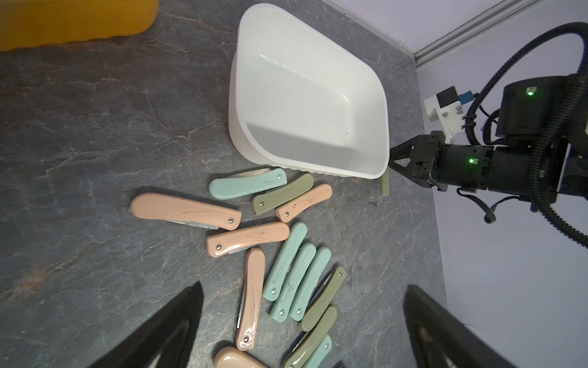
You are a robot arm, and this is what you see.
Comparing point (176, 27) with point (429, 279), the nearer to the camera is point (176, 27).
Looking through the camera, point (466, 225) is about 20.5 inches away.
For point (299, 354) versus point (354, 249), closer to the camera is point (299, 354).
